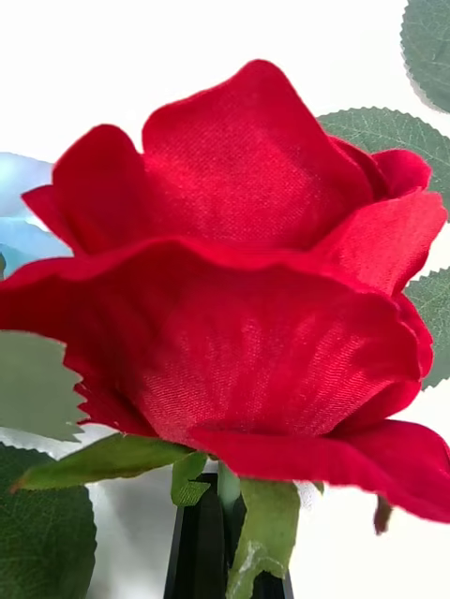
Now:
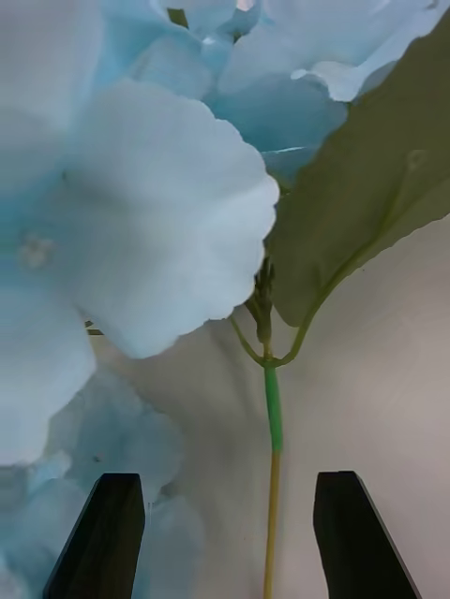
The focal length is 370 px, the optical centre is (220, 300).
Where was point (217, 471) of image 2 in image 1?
out of view
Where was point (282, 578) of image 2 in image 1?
out of view
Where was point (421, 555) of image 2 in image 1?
out of view
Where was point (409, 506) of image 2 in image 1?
out of view
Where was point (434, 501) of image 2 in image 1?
out of view
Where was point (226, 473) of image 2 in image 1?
out of view
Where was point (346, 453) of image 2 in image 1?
out of view
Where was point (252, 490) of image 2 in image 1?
out of view
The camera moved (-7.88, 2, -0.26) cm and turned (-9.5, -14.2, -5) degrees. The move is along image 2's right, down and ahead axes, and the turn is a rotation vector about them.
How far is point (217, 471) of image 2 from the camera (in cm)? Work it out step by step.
Same point in image 1: out of view, so can't triangulate
Depth: about 14.5 cm
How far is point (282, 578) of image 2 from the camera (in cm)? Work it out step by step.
Same point in image 1: out of view, so can't triangulate
Depth: about 13.8 cm
